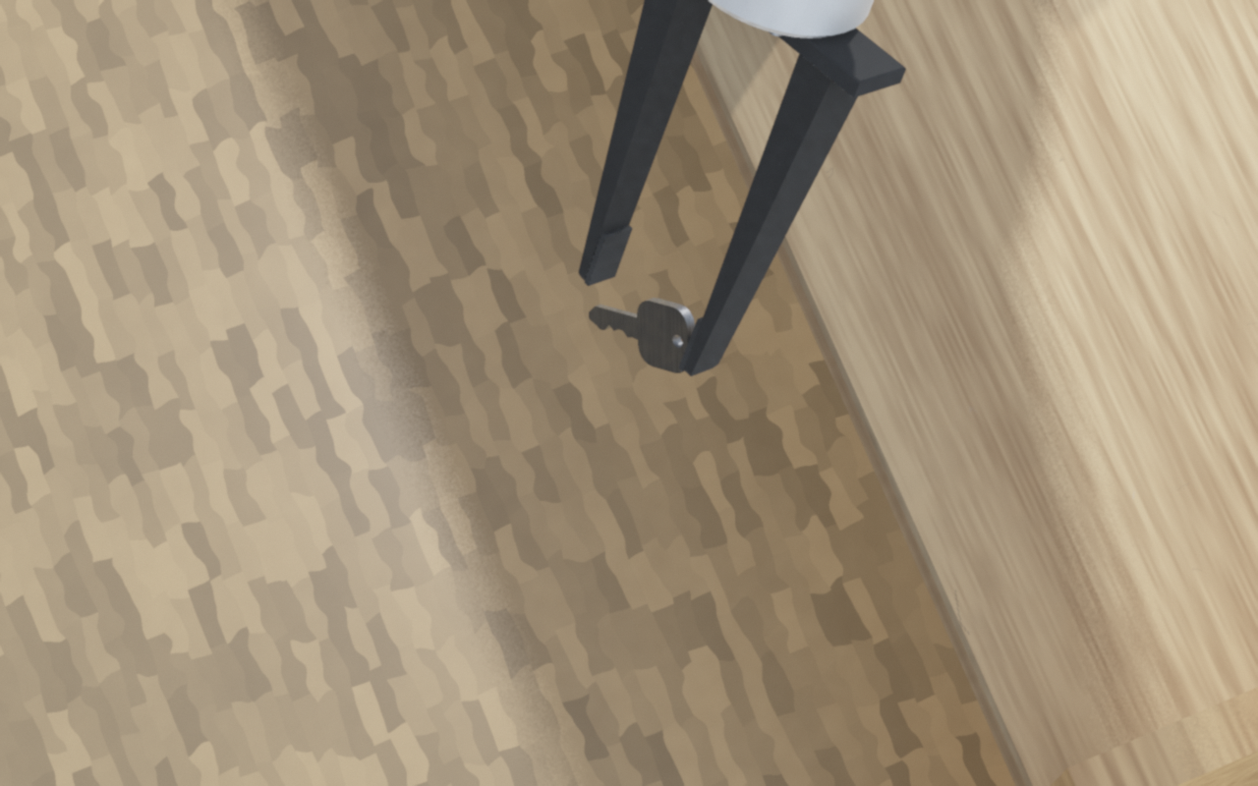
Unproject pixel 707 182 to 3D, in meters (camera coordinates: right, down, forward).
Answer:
(0.049, -0.133, 2.081)

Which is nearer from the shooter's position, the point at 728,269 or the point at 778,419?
the point at 728,269

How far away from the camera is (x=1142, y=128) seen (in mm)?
1351

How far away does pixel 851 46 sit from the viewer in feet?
3.044

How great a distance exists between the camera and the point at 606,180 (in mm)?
1002

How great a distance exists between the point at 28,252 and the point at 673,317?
3.735 ft

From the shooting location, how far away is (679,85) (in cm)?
98.9

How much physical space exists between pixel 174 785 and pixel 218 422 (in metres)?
0.226

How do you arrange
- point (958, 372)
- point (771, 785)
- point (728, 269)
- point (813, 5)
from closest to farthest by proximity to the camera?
point (813, 5)
point (728, 269)
point (958, 372)
point (771, 785)

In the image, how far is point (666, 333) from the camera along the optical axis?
1010 mm

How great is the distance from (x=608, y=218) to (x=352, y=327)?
1063 millimetres

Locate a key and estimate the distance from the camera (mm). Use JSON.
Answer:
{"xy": [652, 329], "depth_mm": 1014}

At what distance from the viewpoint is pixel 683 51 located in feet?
3.209

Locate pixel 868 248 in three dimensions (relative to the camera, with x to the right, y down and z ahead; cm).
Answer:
(9.7, -5.9, 133.9)

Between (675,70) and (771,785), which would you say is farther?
(771,785)

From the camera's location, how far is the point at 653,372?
2052mm

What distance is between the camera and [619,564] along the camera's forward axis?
6.637 feet

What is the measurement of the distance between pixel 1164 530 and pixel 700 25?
420mm
